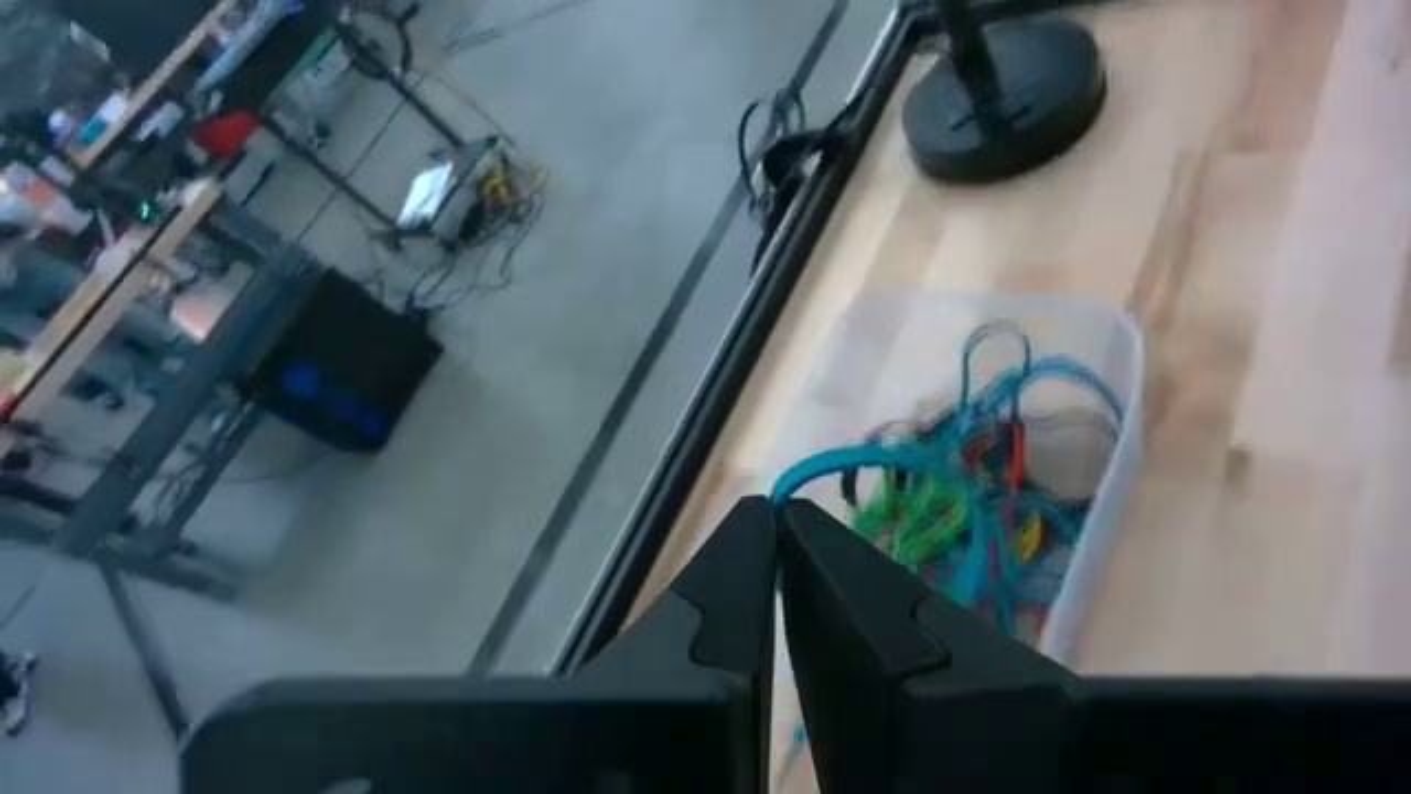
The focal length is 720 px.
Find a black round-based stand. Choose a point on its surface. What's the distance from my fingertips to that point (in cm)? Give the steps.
Where the fingertips would meet: at (777, 528), depth ≈ 11.0 cm
Black round-based stand: at (1006, 98), depth ≈ 45.5 cm
Ahead = object depth - fingertip depth = 45.5 - 11.0 = 34.5 cm
Right of the fingertips ≈ 17.9 cm
Down from the fingertips ≈ -21.5 cm
Distance = √(ahead² + right² + down²) = √(34.5² + 17.9² + (-21.5)²) = 44.4 cm
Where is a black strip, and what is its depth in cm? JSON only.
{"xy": [585, 473], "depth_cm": 190.0}
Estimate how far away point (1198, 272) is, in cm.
35.4
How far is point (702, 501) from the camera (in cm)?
45.5
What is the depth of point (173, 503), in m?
2.60
